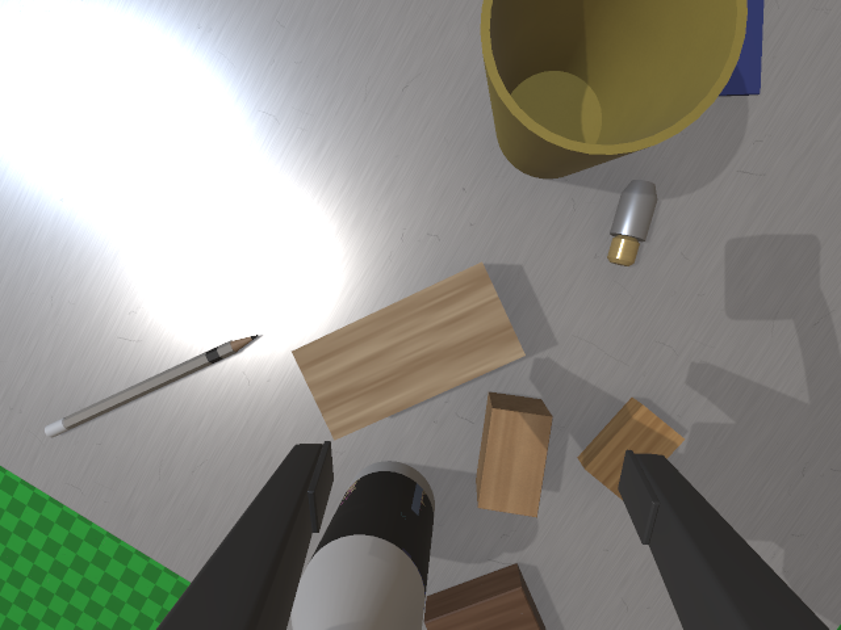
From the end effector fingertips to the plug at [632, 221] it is 6.9 inches.
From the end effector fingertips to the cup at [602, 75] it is 8.1 inches.
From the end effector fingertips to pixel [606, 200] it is 7.5 inches.
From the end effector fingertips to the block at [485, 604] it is 7.2 inches.
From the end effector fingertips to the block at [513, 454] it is 5.0 inches.
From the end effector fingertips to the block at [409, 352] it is 4.4 inches.
